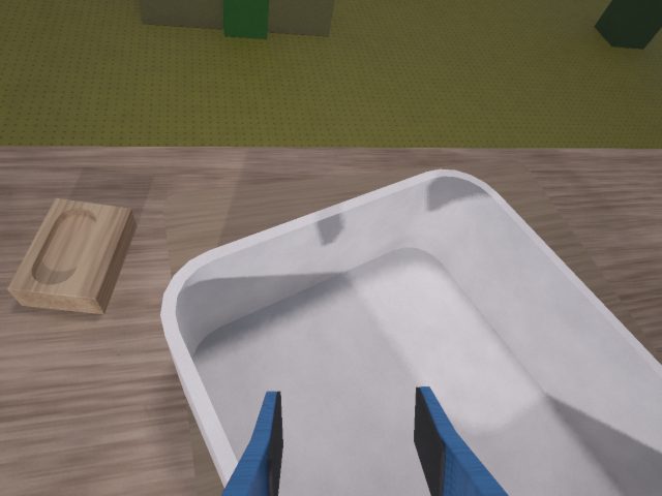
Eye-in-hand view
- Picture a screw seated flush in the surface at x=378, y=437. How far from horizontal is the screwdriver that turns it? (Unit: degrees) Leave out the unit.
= 90
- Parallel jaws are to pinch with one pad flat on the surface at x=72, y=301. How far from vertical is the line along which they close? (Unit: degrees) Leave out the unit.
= 89
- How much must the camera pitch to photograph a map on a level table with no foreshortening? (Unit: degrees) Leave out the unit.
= 36
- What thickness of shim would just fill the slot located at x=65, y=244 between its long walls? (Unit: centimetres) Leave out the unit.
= 2.6
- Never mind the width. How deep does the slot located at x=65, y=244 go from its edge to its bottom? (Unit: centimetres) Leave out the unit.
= 0.6
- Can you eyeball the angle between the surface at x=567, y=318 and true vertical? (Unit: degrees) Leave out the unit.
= 0
